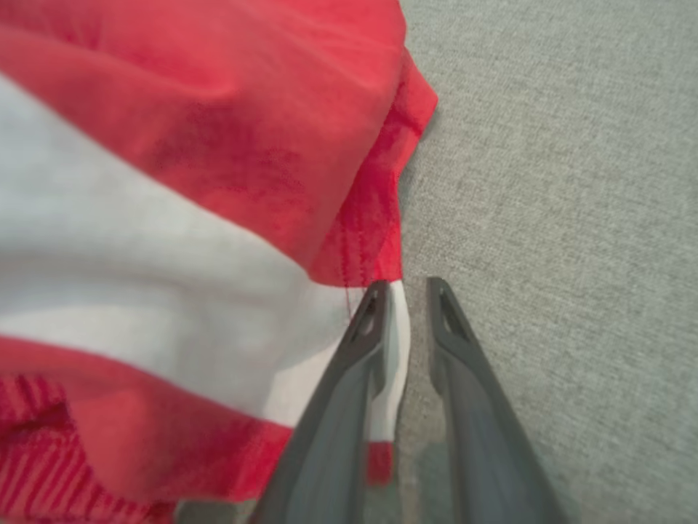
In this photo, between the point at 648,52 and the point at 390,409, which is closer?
the point at 390,409

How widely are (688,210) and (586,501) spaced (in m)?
0.082

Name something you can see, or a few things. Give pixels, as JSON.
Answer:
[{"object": "garment", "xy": [149, 240]}]

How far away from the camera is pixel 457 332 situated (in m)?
0.077

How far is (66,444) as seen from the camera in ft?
0.238

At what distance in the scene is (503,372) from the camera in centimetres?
8.6

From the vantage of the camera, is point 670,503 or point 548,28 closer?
point 670,503

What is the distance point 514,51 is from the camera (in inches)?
5.14

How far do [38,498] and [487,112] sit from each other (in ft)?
0.494

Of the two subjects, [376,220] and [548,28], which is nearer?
[376,220]

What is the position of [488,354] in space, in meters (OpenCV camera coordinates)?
(0.036, 0.024, 0.088)

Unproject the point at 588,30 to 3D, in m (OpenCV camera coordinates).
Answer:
(0.095, -0.092, 0.128)

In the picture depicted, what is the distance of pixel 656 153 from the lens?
0.321ft

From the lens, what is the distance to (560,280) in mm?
90

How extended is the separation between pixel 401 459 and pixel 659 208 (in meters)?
0.098

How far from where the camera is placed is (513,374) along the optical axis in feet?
0.278

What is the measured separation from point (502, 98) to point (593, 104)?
0.030m

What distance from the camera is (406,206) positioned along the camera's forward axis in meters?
0.112
